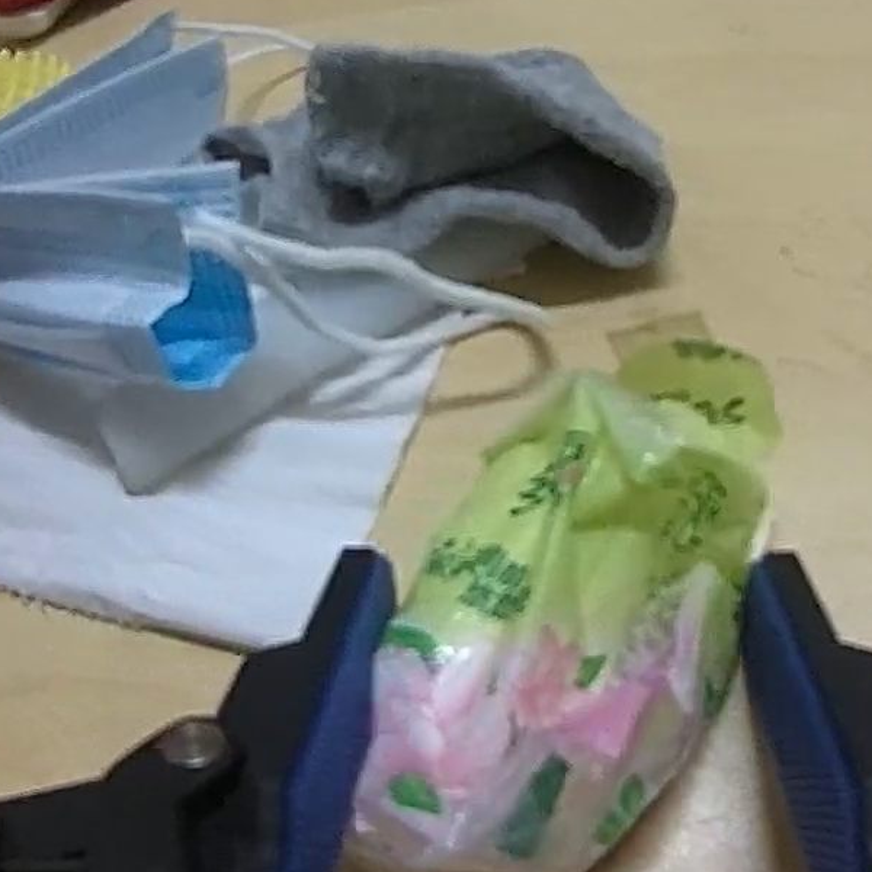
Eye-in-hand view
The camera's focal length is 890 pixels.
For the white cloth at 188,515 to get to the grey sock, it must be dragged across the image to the right.
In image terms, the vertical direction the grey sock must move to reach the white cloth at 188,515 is down.
